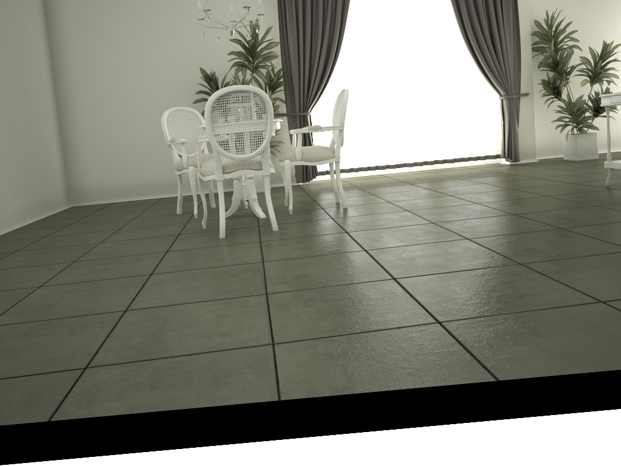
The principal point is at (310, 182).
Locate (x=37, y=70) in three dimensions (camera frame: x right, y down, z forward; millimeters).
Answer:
(-3199, -1310, 6284)

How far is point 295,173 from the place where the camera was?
7191 mm

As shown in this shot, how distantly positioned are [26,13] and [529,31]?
643 centimetres

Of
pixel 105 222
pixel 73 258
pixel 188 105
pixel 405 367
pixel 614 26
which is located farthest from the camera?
pixel 614 26

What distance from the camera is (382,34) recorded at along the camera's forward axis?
23.5 feet

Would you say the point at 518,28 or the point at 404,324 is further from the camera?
the point at 518,28

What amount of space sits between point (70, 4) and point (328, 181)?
13.1 ft

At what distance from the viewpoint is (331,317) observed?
2.02m

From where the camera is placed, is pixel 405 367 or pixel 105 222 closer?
pixel 405 367

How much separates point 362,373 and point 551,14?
25.2 ft

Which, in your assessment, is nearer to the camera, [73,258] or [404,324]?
[404,324]

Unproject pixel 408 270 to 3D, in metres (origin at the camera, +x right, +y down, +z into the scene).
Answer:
(0.47, 0.43, 2.57)

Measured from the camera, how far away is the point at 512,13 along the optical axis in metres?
7.21

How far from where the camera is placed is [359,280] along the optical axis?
2.48 m

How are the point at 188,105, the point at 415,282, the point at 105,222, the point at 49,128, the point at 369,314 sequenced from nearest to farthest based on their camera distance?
the point at 369,314, the point at 415,282, the point at 105,222, the point at 49,128, the point at 188,105

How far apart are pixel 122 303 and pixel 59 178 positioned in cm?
482

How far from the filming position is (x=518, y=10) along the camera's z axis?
7174mm

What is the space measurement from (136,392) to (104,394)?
0.10 meters

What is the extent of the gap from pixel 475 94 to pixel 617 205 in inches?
151

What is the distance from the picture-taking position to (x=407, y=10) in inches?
283

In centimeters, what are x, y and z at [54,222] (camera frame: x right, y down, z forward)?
(-262, 41, 549)

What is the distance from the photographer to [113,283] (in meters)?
2.82

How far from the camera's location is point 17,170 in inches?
215
